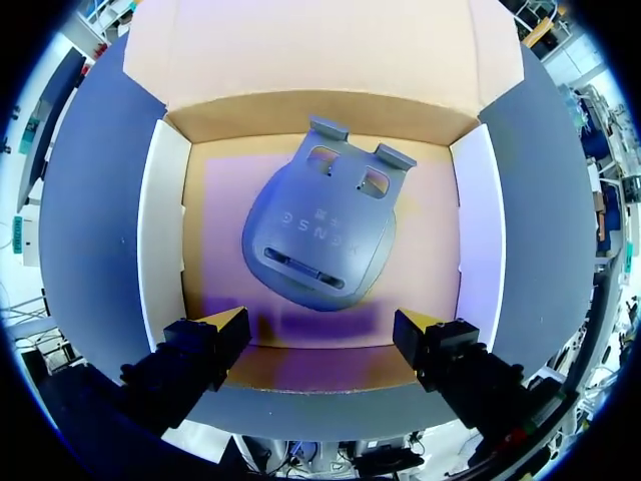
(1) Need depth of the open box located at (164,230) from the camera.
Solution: approximately 105 mm
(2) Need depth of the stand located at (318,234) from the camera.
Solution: approximately 98 mm
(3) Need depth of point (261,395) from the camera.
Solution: approximately 116 mm
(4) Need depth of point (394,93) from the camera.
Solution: approximately 85 mm
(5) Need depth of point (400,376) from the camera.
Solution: approximately 87 mm
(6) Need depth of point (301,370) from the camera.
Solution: approximately 97 mm
